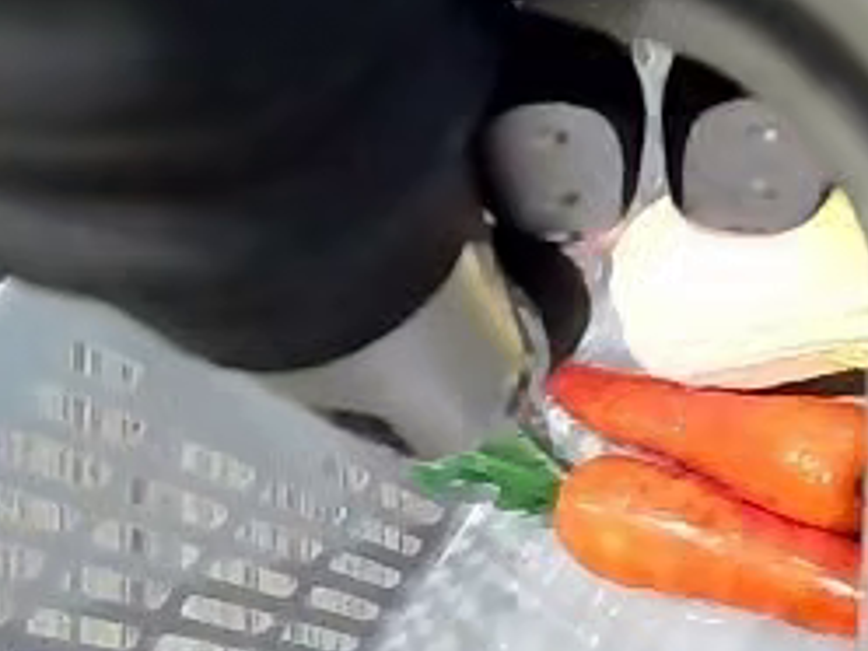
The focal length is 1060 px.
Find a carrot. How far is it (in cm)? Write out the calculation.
Position in the image: (638, 523)
Endpoints: (698, 600), (725, 492)
Apparent size = sqrt((725 - 698)^2 + (600 - 492)^2) = 111 px
Physical size: about 3.5 cm
Depth = focal length * physical size / apparent size = 1060 * 3.5 / 111 = 33.4 cm
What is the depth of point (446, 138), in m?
0.07
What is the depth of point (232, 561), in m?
0.35
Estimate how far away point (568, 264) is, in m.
0.12
